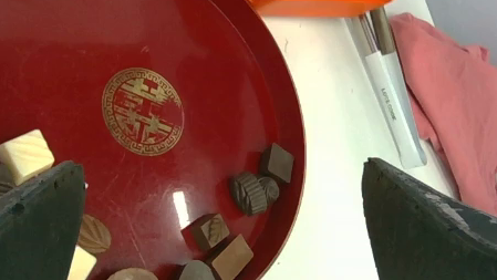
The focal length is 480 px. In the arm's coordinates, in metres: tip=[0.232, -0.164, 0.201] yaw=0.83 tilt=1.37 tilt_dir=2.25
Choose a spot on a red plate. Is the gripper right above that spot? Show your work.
Red plate: at (69, 52)
Where the gripper would land: (36, 246)
Gap right in the image ≈ 0.000 m
Gap up in the image ≈ 0.134 m
Image right, in the arm's axes = (cos(yaw), sin(yaw)) = (cos(0.83), sin(0.83)) = (0.675, 0.738)
Image up, in the arm's axes = (-sin(yaw), cos(yaw)) = (-0.738, 0.675)
Move = gap right * image right + gap up * image up = 0.000 * (0.675, 0.738) + 0.134 * (-0.738, 0.675) = (-0.099, 0.090) m
Target = tip + move = (0.232, -0.164) + (-0.099, 0.090) = (0.133, -0.074) m
Length of the move = sqrt((-0.099)^2 + 0.090^2) = 0.134 m
Lined up (within 0.02 m)? 0.134 >= 0.02, so no
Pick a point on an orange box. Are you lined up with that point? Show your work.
Orange box: at (273, 1)
Where the gripper would land: (36, 246)
Gap right in the image ≈ 0.167 m
Gap up in the image ≈ 0.232 m
Image right, in the arm's axes = (cos(yaw), sin(yaw)) = (cos(0.83), sin(0.83)) = (0.675, 0.738)
Image up, in the arm's axes = (-sin(yaw), cos(yaw)) = (-0.738, 0.675)
Move = gap right * image right + gap up * image up = 0.167 * (0.675, 0.738) + 0.232 * (-0.738, 0.675) = (-0.058, 0.280) m
Target = tip + move = (0.232, -0.164) + (-0.058, 0.280) = (0.174, 0.116) m
Length of the move = sqrt((-0.058)^2 + 0.280^2) = 0.286 m
Lined up (within 0.02 m)? 0.286 >= 0.02, so no
